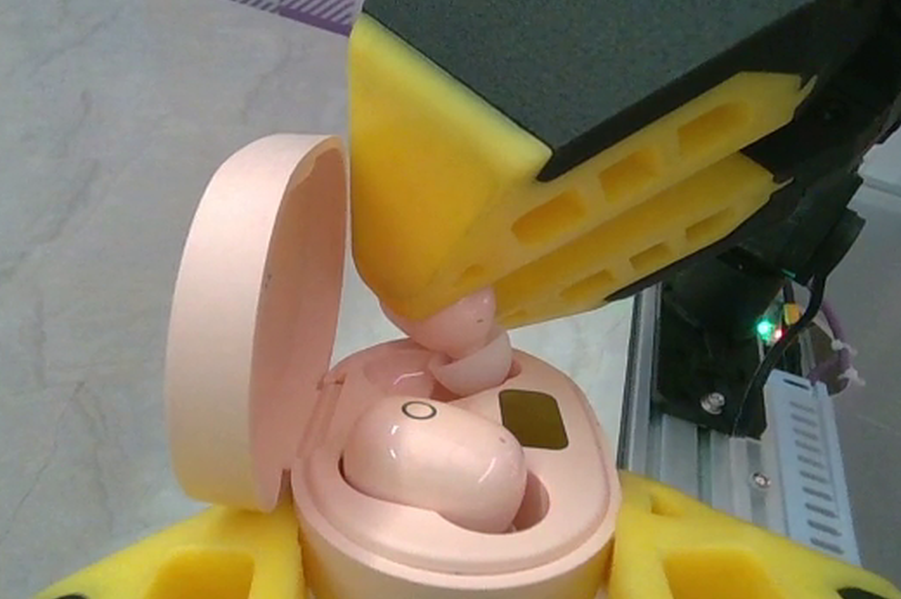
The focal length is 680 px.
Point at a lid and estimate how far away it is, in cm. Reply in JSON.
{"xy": [260, 276], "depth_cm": 5.8}
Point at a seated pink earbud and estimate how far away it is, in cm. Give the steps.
Position in the image: (425, 454)
Edge pixels: (352, 431), (524, 488)
Span in the image = √((524 − 352)² + (488 − 431)²) = 181 px
Actual span ≈ 2.0 cm
Depth = focal length × actual span ÷ span in the image = 680 × 2.0 ÷ 181 = 7.5 cm
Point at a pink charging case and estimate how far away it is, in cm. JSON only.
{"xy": [437, 596], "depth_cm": 6.4}
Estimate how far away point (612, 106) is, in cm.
7.1
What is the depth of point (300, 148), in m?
0.073
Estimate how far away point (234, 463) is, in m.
0.061
